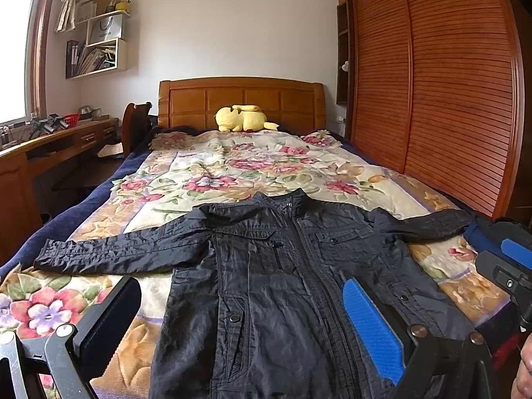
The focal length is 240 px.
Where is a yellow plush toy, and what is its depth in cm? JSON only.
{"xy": [235, 118], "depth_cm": 168.3}
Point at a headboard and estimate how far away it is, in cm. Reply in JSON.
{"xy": [294, 104], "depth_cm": 189.8}
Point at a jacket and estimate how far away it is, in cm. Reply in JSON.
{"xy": [261, 360], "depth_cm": 26.0}
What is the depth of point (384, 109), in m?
1.215
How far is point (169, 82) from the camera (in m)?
1.804
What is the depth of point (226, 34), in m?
1.674
